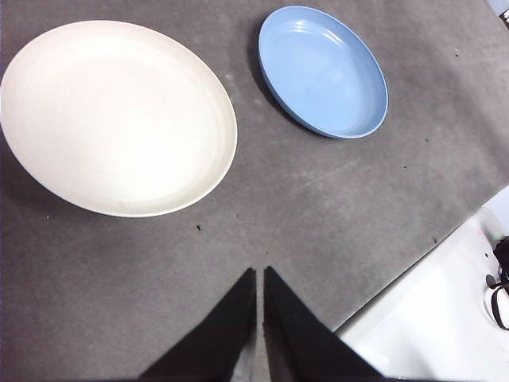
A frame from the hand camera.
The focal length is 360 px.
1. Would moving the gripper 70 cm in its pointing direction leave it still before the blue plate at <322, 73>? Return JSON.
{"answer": false}
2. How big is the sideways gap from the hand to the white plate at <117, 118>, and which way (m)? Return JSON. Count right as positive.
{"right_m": -0.137}
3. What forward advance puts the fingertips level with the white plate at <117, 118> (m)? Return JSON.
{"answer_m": 0.241}
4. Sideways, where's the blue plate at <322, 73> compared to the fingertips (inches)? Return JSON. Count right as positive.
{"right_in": 3.3}
